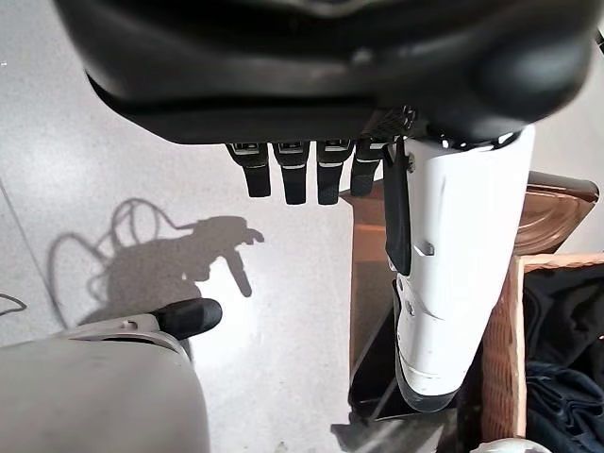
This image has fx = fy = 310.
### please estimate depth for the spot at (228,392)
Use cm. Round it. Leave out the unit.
56

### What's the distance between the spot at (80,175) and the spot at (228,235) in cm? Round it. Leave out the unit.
27

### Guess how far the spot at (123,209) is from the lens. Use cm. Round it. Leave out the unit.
54

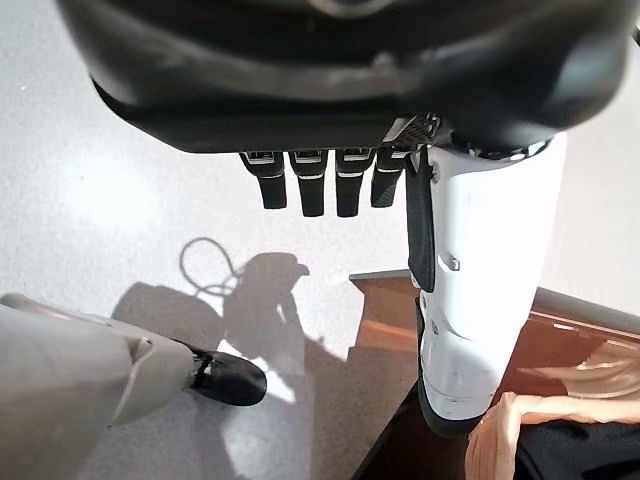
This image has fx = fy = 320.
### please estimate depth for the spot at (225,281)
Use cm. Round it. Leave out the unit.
55

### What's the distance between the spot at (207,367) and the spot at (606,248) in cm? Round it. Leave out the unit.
95

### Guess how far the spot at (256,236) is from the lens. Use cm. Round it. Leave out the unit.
59

